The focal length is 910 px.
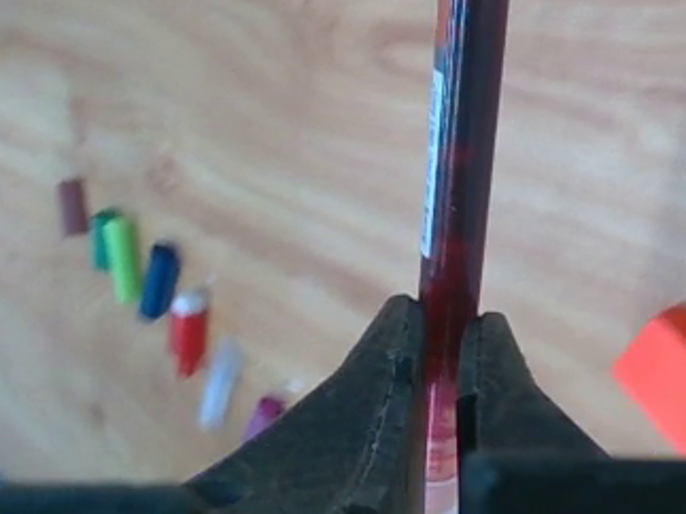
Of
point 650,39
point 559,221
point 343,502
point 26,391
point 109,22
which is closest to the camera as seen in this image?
point 343,502

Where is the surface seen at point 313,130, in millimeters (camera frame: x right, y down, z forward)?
(-10, -49, 355)

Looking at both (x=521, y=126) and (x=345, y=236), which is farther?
(x=345, y=236)

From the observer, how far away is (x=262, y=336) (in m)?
0.405

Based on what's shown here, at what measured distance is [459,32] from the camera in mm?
116

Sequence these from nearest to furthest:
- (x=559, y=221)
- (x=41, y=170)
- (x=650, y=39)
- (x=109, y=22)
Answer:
(x=650, y=39)
(x=559, y=221)
(x=109, y=22)
(x=41, y=170)

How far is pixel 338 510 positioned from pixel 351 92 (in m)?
0.277

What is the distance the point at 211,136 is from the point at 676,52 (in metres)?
0.230

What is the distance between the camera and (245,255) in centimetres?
40.5

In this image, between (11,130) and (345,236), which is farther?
(11,130)

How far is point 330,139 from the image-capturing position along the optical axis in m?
0.348

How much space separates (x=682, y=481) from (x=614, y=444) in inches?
9.84

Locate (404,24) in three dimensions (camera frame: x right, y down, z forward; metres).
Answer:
(0.021, -0.079, 0.307)

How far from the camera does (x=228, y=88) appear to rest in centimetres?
39.4

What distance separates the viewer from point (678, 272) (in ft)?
0.792

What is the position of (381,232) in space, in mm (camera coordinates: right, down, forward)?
(15, -9, 334)

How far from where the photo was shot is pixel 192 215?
433mm

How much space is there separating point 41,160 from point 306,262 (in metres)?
0.245

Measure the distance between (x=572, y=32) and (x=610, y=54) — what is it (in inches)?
0.58

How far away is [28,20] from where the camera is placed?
0.535 meters

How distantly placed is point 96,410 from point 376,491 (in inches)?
19.59

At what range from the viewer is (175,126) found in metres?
0.431

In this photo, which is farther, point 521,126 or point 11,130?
point 11,130
